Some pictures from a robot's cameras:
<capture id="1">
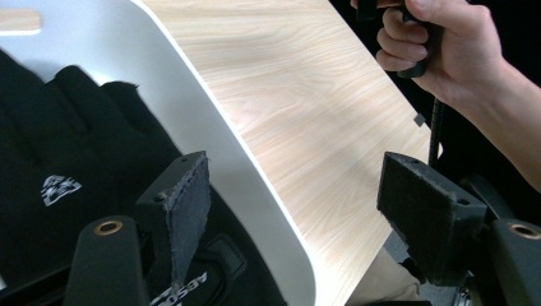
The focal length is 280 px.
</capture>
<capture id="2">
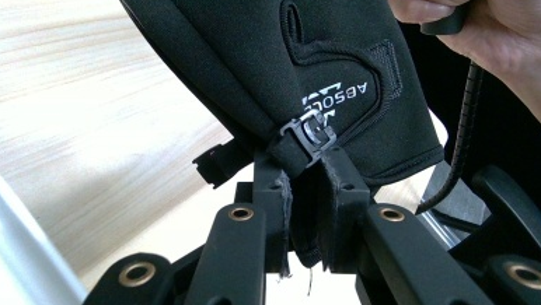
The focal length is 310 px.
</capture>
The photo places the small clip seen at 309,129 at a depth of 3.7 inches.
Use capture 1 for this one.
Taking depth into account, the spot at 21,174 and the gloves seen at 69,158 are 0.8 inches apart.
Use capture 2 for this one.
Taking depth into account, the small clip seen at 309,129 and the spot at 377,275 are 1.7 inches apart.
